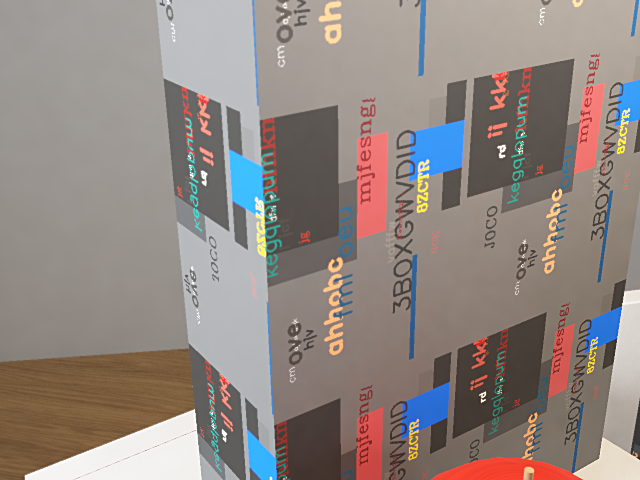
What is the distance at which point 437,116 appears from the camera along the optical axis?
234 millimetres

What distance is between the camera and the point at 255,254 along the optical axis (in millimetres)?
222

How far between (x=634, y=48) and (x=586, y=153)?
0.123 feet

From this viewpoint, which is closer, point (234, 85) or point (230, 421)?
point (234, 85)

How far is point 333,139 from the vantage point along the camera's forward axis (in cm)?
21.6

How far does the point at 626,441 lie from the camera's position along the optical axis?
0.53 m

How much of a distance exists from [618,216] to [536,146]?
6.0 cm

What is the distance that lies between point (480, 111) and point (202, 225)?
8.9 centimetres

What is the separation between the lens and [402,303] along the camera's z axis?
0.25 m

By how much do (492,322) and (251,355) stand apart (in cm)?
8.8

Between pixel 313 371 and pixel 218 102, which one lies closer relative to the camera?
pixel 218 102

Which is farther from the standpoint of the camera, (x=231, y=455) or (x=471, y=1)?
(x=231, y=455)

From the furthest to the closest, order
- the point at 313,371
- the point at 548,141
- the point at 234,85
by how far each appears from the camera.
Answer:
the point at 548,141, the point at 313,371, the point at 234,85

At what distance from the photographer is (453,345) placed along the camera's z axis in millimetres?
273

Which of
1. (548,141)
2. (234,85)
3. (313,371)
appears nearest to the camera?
(234,85)

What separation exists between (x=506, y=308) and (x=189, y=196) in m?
0.11

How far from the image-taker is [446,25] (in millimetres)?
225

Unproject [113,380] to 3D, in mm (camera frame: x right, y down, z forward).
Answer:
(-721, 490, 2894)

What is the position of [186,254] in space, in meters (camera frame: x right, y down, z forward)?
(-0.042, 0.005, 0.263)

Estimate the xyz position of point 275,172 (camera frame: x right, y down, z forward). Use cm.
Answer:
(-1.1, -1.7, 20.9)

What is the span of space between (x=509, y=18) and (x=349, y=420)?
0.13 m

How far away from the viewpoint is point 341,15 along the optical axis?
205 millimetres

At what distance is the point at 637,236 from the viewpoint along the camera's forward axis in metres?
3.09
